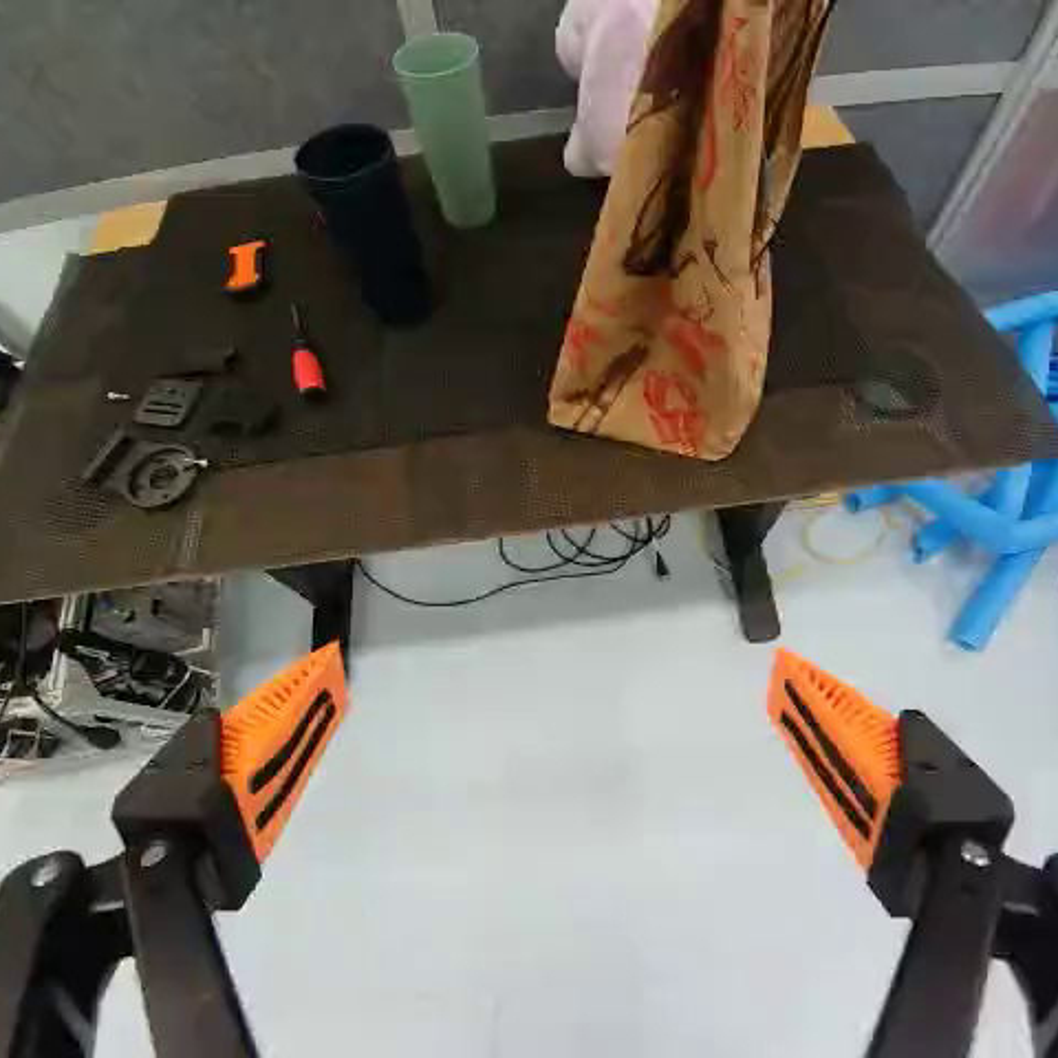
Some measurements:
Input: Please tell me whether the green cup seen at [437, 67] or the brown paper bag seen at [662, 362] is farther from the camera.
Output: green cup
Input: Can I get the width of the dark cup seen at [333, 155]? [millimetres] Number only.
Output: 79
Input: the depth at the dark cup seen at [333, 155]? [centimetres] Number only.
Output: 50.0
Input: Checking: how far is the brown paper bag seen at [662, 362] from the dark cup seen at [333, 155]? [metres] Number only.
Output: 0.380
